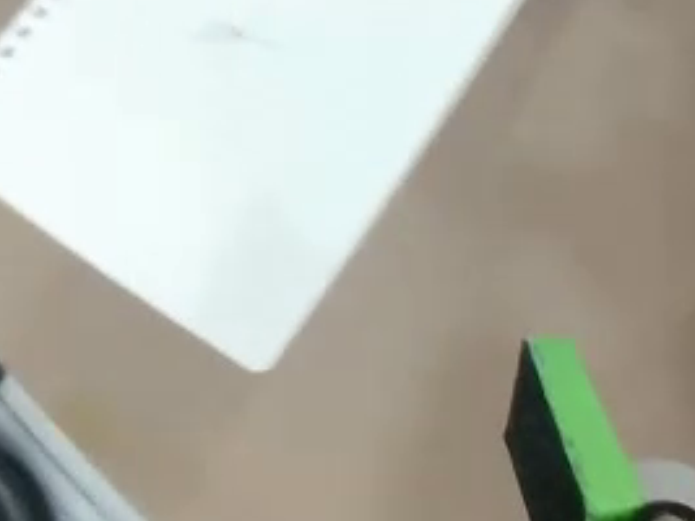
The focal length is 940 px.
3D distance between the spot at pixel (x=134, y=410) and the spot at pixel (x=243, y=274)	32.3 centimetres
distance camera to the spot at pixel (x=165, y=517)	54.5 centimetres
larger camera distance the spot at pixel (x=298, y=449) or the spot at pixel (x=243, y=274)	The spot at pixel (x=298, y=449)
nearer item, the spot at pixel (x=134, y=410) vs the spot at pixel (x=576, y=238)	The spot at pixel (x=576, y=238)
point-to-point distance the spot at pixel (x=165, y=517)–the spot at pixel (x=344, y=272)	19.3 centimetres
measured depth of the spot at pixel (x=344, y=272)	48.1 centimetres
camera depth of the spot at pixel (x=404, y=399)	48.1 centimetres
